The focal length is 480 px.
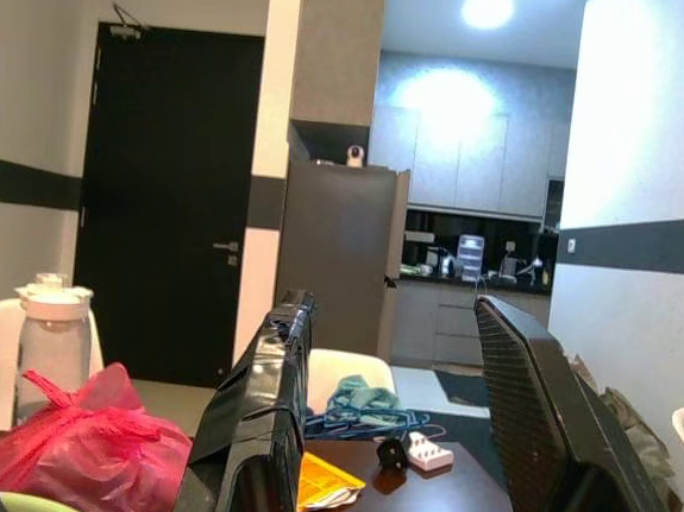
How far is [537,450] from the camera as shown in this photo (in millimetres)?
73

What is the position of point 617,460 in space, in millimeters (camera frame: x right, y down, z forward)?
(37, 27, 64)

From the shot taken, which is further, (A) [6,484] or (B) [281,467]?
(A) [6,484]

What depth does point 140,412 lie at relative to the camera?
539 millimetres

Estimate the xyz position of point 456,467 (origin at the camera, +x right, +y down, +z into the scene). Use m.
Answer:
(0.165, 0.304, 0.686)

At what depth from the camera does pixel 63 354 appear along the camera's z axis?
21.44 inches

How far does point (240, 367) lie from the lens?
0.080m

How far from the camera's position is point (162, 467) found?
483mm

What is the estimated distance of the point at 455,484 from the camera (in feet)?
2.083

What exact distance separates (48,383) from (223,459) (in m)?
0.531

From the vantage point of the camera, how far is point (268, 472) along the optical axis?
0.216ft

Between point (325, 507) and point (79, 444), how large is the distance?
0.885 ft

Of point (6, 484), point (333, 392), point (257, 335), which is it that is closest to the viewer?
point (257, 335)

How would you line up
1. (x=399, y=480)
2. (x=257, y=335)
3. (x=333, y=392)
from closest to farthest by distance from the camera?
(x=257, y=335)
(x=399, y=480)
(x=333, y=392)

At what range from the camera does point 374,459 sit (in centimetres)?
68.6

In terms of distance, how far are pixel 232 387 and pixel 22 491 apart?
466mm

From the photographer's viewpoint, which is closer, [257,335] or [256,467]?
[256,467]

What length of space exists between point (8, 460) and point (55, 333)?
0.452 ft

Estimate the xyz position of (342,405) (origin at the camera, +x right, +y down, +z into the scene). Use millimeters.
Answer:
(1, 315, 1008)

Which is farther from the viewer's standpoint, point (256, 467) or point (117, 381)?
point (117, 381)

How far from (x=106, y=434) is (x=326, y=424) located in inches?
21.75

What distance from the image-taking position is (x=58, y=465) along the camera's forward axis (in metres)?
0.434

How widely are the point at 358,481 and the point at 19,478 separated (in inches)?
14.43
